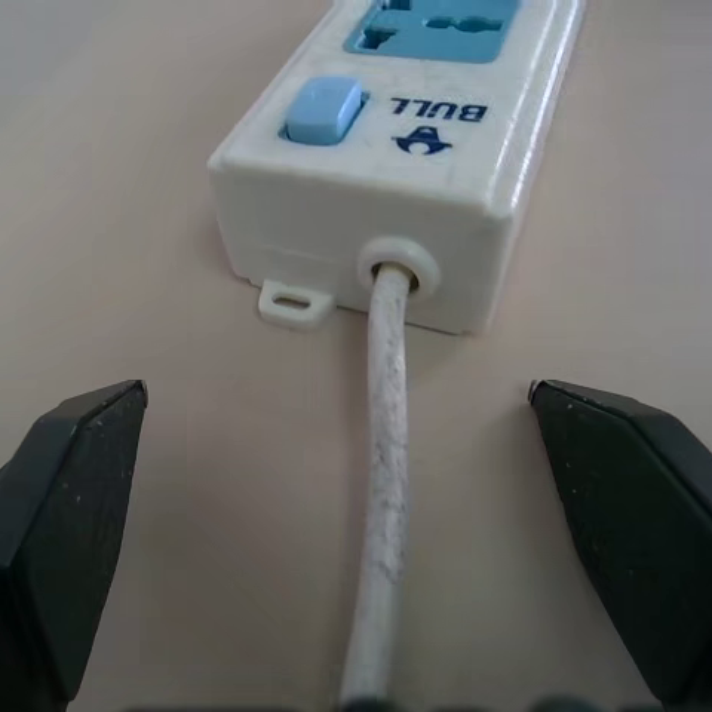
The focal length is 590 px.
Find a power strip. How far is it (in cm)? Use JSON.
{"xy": [392, 144], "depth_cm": 10.1}
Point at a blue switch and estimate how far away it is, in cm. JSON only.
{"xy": [322, 111], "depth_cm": 10.3}
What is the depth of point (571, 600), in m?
0.08
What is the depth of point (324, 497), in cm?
9.6
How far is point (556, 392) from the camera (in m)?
0.09
